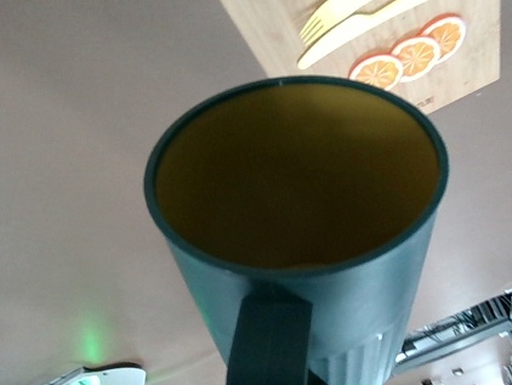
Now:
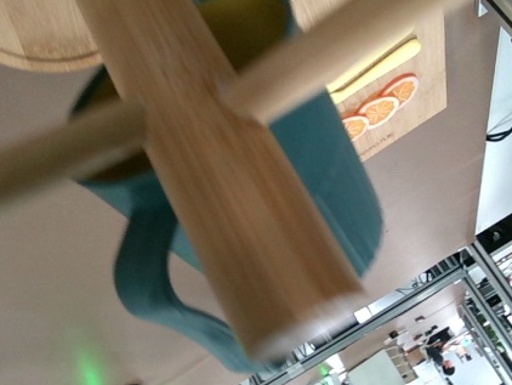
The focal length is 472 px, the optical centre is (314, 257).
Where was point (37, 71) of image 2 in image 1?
out of view
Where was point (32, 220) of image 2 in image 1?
[11, 106]
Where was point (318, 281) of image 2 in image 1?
moved
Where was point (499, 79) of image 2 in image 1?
out of view
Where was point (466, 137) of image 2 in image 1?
out of view
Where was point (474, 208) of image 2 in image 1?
out of view
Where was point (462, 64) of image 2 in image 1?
out of view
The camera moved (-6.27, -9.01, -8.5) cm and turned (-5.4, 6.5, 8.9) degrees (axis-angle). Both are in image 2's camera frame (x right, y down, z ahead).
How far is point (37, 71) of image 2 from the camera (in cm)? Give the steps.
Match in image 1: out of view, so can't triangulate
Depth ≈ 33.2 cm
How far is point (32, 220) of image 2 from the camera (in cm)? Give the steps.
Match in image 1: (11, 106)
Lens distortion: small
Without the rotation = (11, 106) rotated by (5.4, -6.5, -8.9) degrees = (-110, 99)
Shift in x = -110 - 32 = -142 px
Pixels from centre = -110 - 314 = -424 px
Depth = (focal length · move right - pixels from centre · move ahead) / shift = (472 · (-6.27) - (-424) · (-8.5)) / (-142) = (-2959.44 - 3604) / (-142) = -6563.44 / (-142) = 46.2 cm
